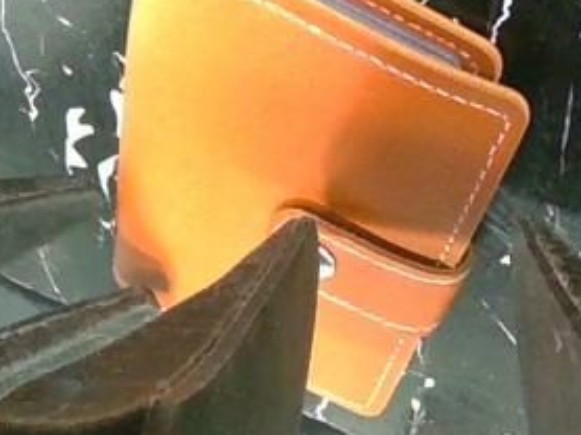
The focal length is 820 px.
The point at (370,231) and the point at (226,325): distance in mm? 67 mm
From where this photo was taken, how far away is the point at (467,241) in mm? 152 mm
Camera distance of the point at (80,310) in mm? 185 mm
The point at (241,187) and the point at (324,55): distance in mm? 41 mm
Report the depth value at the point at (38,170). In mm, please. 239 mm
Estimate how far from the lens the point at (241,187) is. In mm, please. 170 mm
